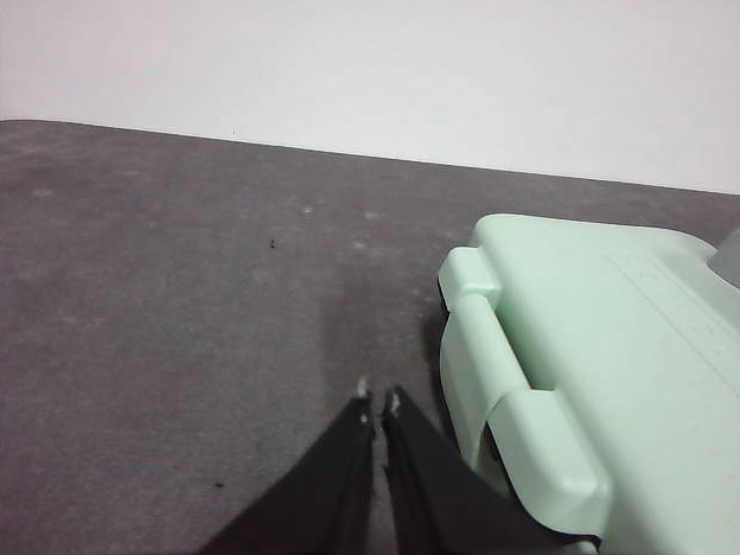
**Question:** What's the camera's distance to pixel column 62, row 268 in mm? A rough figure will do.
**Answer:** 389

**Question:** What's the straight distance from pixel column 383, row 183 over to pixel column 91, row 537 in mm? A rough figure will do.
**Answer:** 480

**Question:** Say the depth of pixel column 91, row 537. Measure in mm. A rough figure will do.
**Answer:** 224

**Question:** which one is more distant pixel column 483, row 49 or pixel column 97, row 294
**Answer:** pixel column 483, row 49

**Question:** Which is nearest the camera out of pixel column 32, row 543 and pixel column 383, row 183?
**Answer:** pixel column 32, row 543

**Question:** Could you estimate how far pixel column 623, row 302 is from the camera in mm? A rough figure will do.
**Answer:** 269

